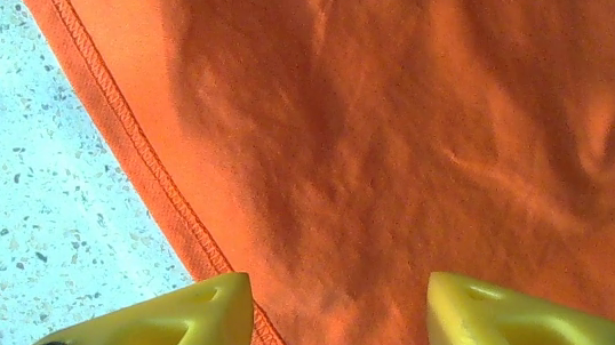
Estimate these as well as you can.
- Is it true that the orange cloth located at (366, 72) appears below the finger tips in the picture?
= no
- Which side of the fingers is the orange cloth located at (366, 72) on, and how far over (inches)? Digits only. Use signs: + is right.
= 0.5
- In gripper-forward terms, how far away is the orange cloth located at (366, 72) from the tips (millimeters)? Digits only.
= 113
